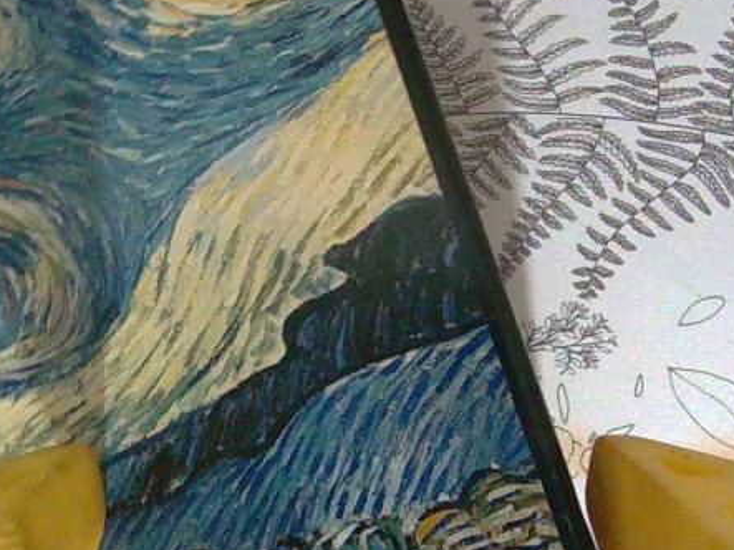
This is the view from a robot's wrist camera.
### Would the jaws have to travel up or down in the wrist-cam image to be aimed directly at the lid at (131, 244)?
A) down
B) up
B)

### In which direction and by how much should the end effector translate sideways to align with the lid at (131, 244)?
A) 3.2 centimetres to the left
B) 3.2 centimetres to the right
A)

### distance from camera to the lid at (131, 244)?
A) 9.7 centimetres
B) 14.9 centimetres
A)

